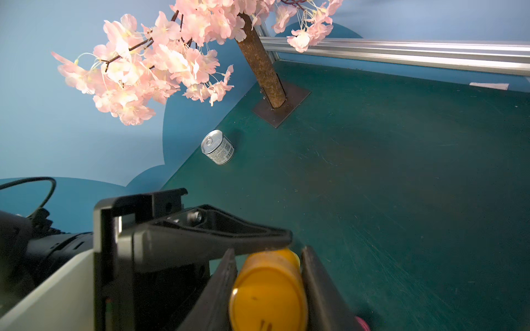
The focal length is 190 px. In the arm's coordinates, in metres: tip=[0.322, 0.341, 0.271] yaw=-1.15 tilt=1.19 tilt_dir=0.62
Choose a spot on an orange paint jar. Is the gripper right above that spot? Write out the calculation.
Orange paint jar: at (269, 289)
Going straight down, the gripper lands at: (341, 297)
Gap right in the picture ~ 0.010 m (measured in the arm's xy plane; from this camera angle, the point appears left of the landing spot)
Gap up in the picture ~ -0.013 m (measured in the arm's xy plane; from this camera angle, the point appears above the landing spot)
Picture right, in the arm's axes = (cos(yaw), sin(yaw)) = (cos(-1.15), sin(-1.15)) = (0.408, -0.913)
Picture up, in the arm's axes = (-sin(yaw), cos(yaw)) = (0.913, 0.408)
Move = gap right * picture right + gap up * picture up = 0.010 * (0.408, -0.913) + (-0.013) * (0.913, 0.408) = (-0.008, -0.014) m
New position = tip + move = (0.322, 0.341) + (-0.008, -0.014) = (0.314, 0.327) m
Length of the move = sqrt((-0.008)**2 + (-0.014)**2) = 0.016 m
Lined up (within 0.02 m)? 0.016 < 0.02, so yes
